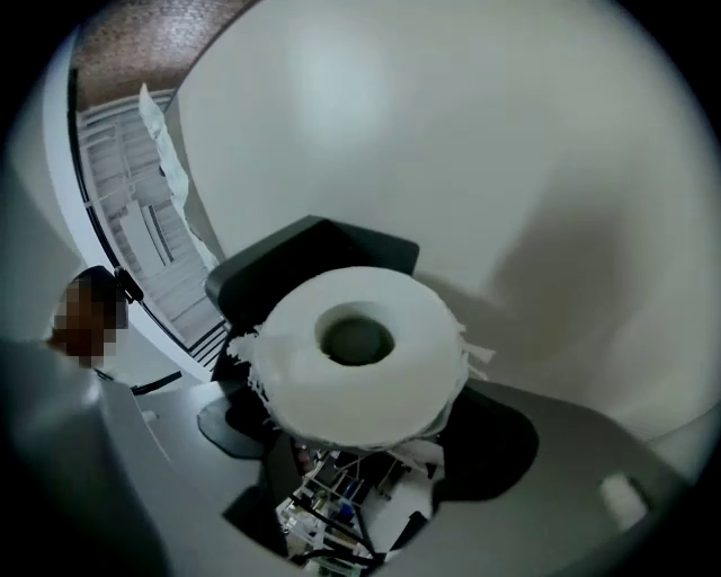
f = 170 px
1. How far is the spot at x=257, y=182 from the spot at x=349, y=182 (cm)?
Estimated: 11.5cm.
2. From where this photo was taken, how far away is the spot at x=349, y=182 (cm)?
Depth: 10.2cm.
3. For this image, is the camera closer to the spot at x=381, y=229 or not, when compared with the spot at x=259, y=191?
yes
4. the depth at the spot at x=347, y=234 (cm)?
About 13.1cm.
